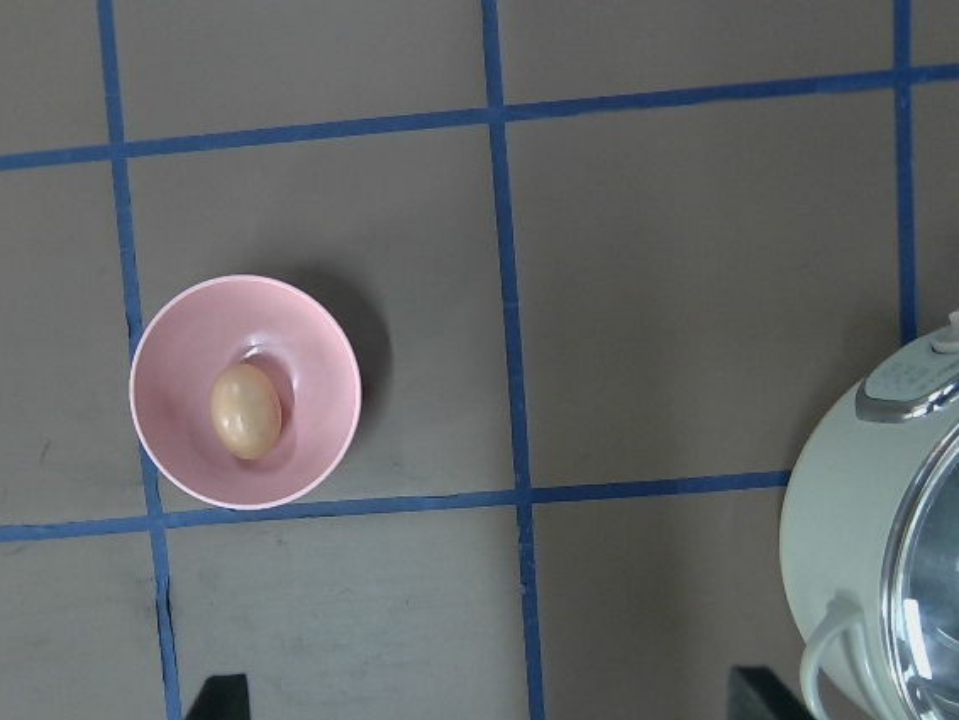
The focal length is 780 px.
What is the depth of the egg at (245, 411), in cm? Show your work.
Actual span ≈ 5.9 cm
Edges: (245, 363), (245, 459)
Span in the image = 459 - 363 = 96 px
Depth = focal length · actual span / span in the image = 780 · 5.9 / 96 = 47.9 cm
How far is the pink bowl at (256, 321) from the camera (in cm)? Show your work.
Actual span ≈ 13.4 cm
Edges: (244, 276), (244, 507)
Span in the image = 507 - 276 = 231 px
Depth = focal length · actual span / span in the image = 780 · 13.4 / 231 = 45.2 cm
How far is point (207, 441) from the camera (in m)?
0.494
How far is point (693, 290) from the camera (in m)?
0.487
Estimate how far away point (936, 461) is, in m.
0.360
